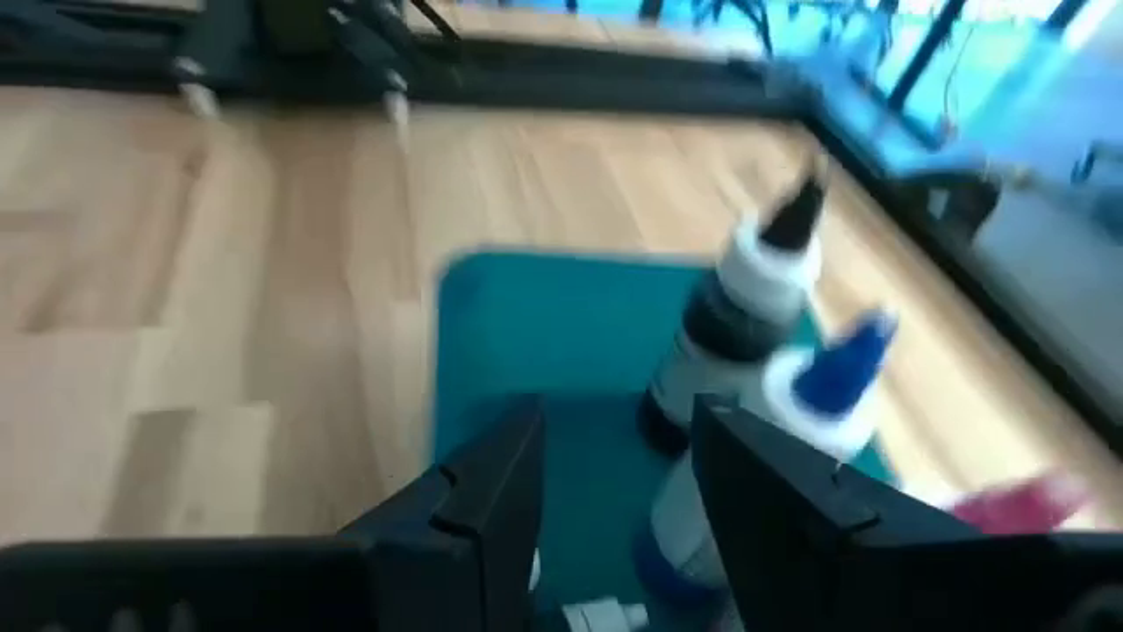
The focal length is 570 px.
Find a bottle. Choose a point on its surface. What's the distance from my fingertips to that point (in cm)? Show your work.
Where the fingertips would meet: at (628, 414), depth ≈ 10.9 cm
Bottle: at (746, 304), depth ≈ 16.7 cm
Forward = object depth - fingertip depth = 16.7 - 10.9 = 5.8 cm
Right of the fingertips ≈ 4.0 cm
Down from the fingertips ≈ -2.2 cm
Total distance = √(forward² + right² + down²) = √(5.8² + 4.0² + (-2.2)²) = 7.4 cm
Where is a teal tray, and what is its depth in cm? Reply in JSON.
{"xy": [555, 322], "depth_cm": 21.0}
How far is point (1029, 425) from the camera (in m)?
0.270
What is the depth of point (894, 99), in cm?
277.6
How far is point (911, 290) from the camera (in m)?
0.326
